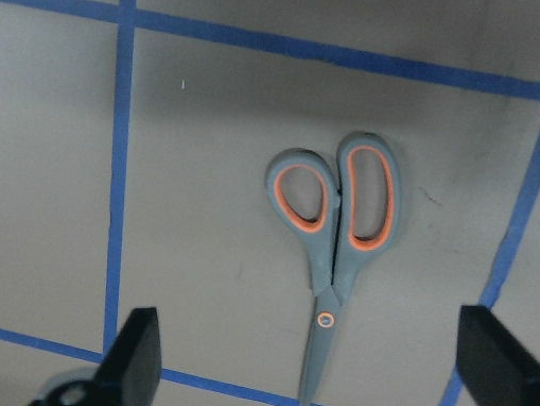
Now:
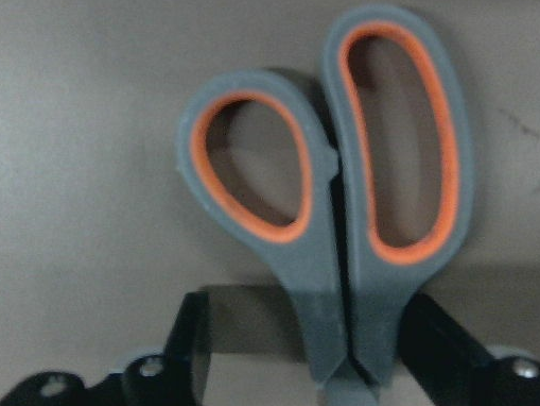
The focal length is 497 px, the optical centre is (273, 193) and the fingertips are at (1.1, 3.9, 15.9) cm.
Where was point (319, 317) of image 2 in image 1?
[320, 266]
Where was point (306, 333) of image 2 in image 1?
[313, 272]
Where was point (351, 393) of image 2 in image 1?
[329, 301]
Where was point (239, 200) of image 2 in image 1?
[293, 210]
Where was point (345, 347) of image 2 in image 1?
[330, 280]
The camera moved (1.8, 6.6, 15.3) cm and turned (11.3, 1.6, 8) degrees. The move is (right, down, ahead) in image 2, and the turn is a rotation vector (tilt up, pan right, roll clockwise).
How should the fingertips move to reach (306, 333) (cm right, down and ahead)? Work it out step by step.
Same point in image 1: (313, 272)
Lens distortion: small
With the camera's turn undone = (313, 272) rotated by (-11.3, -1.6, -8) degrees = (319, 371)
Shift in y = 371 - 333 = 38 px
Pixels from centre = 371 - 193 = 178 px
Depth = (focal length × move down - pixels from centre × move ahead) / shift = (497 × 6.6 - 178 × 15.3) / 38 = (3280.2 - 2723.4) / 38 = 556.8 / 38 = 14.7 cm
Right of the camera = (x - centre x) × depth / focal length = (306 - 273) × 14.7 / 497 = 1.0 cm
Down from the camera = (y - centre y) × depth / focal length = (333 - 193) × 14.7 / 497 = 4.1 cm
From the fingertips = (right, down, depth) - fingertips = (1.0, 4.1, 14.7) - (1.1, 3.9, 15.9) = (-0.1, 0.2, -1.2) cm
Between the fingers? yes
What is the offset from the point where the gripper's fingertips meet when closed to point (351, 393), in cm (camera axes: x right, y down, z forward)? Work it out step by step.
Same point in image 1: (329, 301)
Lens distortion: small
With the camera's turn undone = (329, 301) rotated by (-11.3, -1.6, -8) degrees = (341, 400)
Shift in x = 341 - 351 = -10 px
Pixels from centre = 341 - 273 = 68 px
Depth = (focal length × move right - pixels from centre × move ahead) / shift = (497 × 1.8 - 68 × 15.3) / (-10) = (894.6 - 1040.4) / (-10) = -145.8 / (-10) = 14.6 cm
Right of the camera = (x - centre x) × depth / focal length = (351 - 273) × 14.6 / 497 = 2.3 cm
Down from the camera = (y - centre y) × depth / focal length = (393 - 193) × 14.6 / 497 = 5.9 cm
From the fingertips = (right, down, depth) - fingertips = (2.3, 5.9, 14.6) - (1.1, 3.9, 15.9) = (1.2, 2.0, -1.3) cm
Between the fingers? maybe
